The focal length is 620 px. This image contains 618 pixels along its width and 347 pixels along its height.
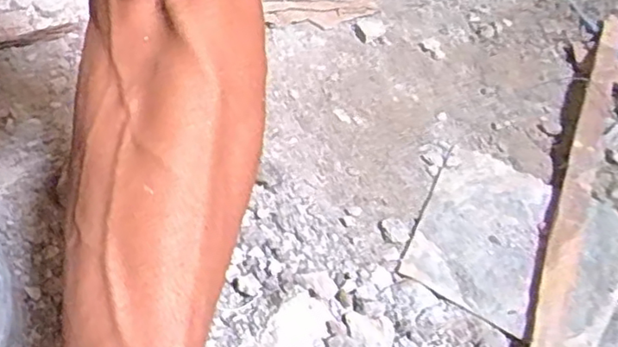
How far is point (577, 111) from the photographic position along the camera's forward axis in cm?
64.5

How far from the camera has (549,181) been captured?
56.0 centimetres

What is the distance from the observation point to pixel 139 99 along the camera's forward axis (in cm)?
23.7

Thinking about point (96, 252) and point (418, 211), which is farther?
point (418, 211)

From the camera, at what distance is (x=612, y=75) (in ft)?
2.262

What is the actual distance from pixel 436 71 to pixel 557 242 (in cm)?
21.6

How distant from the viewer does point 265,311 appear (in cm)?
41.0

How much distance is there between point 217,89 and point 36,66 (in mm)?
387

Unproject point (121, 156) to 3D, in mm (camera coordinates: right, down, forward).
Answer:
(-72, -7, 231)

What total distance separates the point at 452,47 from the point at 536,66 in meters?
0.088

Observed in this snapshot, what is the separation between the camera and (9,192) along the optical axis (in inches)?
17.01

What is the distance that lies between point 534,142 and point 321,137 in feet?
0.650

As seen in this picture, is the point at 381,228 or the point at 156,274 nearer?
the point at 156,274

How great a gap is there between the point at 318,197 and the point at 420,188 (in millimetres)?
88

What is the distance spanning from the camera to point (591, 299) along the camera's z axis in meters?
0.484

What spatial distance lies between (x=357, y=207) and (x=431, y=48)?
22.9 cm

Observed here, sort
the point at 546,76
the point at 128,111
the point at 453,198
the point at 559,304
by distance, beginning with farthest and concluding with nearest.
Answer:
the point at 546,76 → the point at 453,198 → the point at 559,304 → the point at 128,111

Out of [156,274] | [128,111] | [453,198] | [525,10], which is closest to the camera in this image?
[156,274]

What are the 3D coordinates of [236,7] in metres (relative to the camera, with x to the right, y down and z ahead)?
(-0.030, -0.068, 0.252)

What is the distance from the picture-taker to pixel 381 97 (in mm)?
598

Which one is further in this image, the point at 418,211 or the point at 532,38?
the point at 532,38

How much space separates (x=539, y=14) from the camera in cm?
74.7

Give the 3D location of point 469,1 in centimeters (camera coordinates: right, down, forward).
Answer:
(17.7, -19.5, 74.3)
